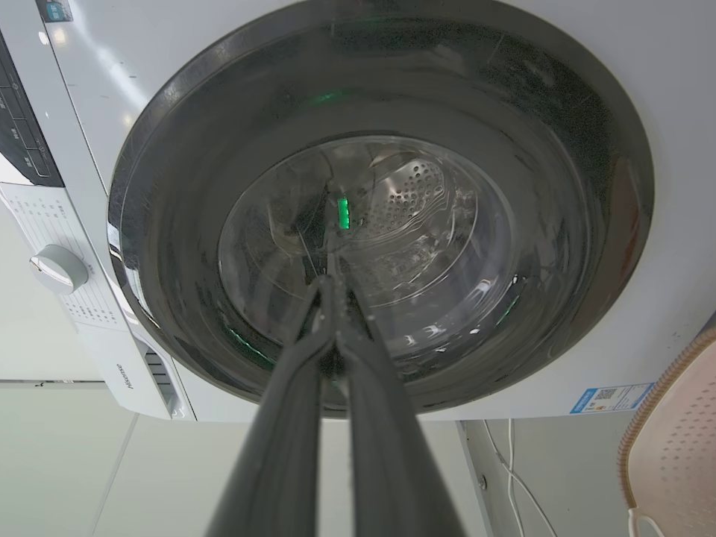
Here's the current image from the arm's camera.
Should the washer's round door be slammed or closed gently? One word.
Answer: Gently
Can you tell how far the surface at (615, 66) is from the camera?
Answer: 30.7 centimetres, roughly.
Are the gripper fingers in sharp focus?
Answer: No, the gripper fingers look blurry, especially toward the bottom of the photo.
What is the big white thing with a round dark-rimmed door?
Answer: It is a front-loading washing machine.
Which has the lower depth value, the surface at (310, 65) or the basket seen at (681, 417)?
Answer: The surface at (310, 65) is the nearer one.
